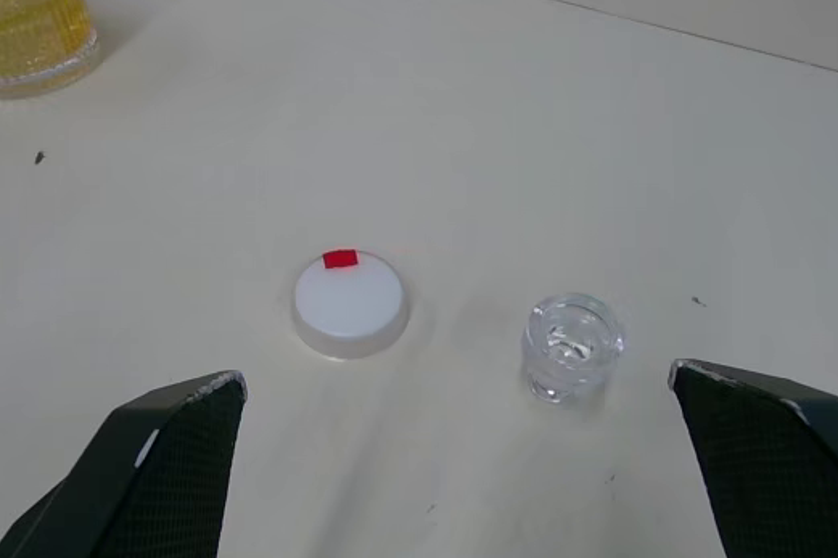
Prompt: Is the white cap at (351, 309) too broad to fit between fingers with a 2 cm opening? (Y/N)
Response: Y

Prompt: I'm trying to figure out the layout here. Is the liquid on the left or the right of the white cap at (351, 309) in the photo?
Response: left

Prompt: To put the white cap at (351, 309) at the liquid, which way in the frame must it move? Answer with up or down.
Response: up

